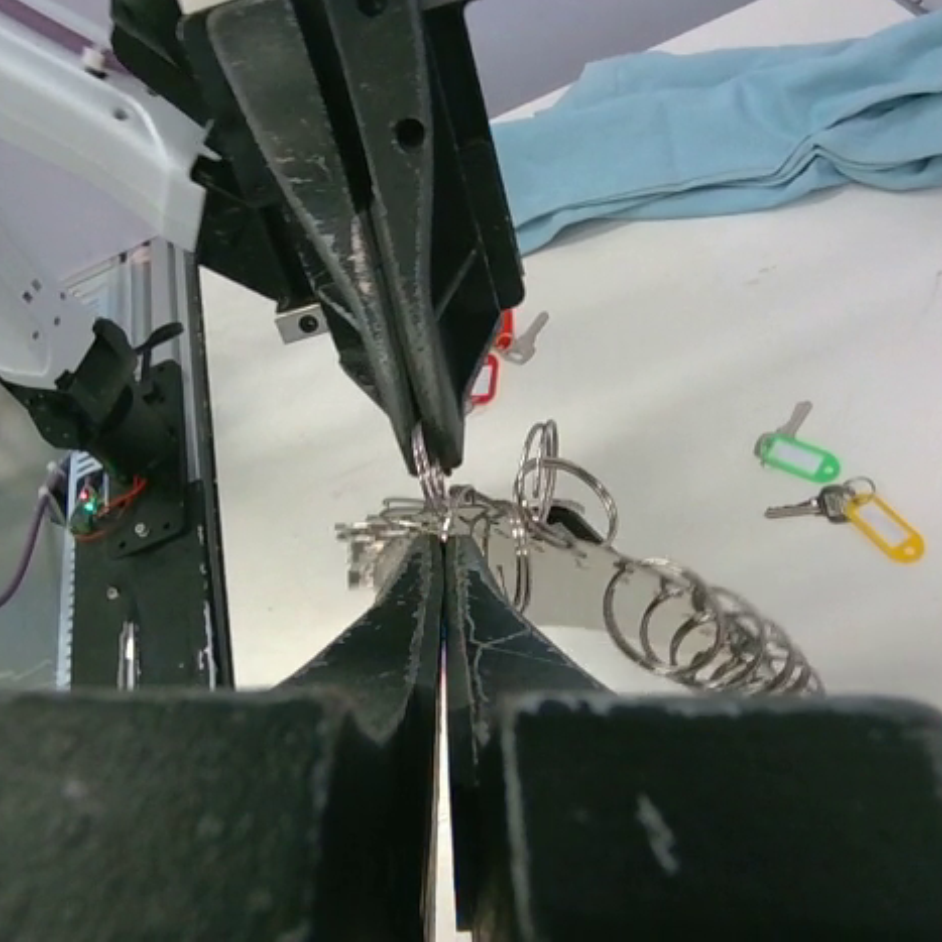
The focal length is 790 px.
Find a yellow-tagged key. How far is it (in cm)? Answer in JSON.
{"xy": [870, 513], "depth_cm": 46.3}
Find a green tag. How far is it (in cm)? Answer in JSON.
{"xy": [785, 452], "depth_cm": 50.0}
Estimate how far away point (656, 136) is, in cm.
64.5
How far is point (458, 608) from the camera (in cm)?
10.5
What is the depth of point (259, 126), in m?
0.193
